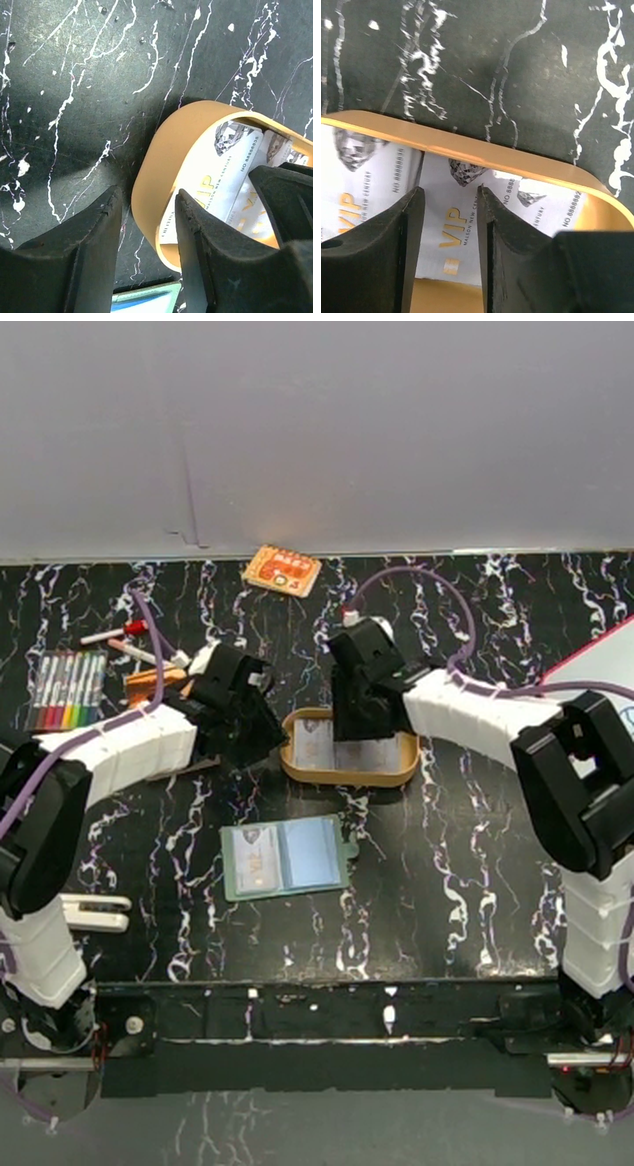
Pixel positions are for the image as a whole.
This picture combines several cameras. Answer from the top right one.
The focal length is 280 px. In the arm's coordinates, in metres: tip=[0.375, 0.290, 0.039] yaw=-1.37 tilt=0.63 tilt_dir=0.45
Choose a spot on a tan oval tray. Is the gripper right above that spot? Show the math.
Tan oval tray: at (401, 130)
Spot straight below the gripper: (451, 188)
Error right in the image ≈ -0.022 m
Error up in the image ≈ 0.034 m
Image right, in the arm's axes = (cos(yaw), sin(yaw)) = (cos(-1.37), sin(-1.37)) = (0.199, -0.980)
Image up, in the arm's axes = (-sin(yaw), cos(yaw)) = (0.980, 0.199)
Move = error right × image right + error up × image up = -0.022 × (0.199, -0.980) + 0.034 × (0.980, 0.199) = (0.029, 0.028) m
Target = tip + move = (0.375, 0.290) + (0.029, 0.028) = (0.404, 0.318) m
Distance to move = √(0.029² + 0.028²) = 0.040 m
Lined up (within 0.02 m)? 0.040 ≥ 0.02, so no
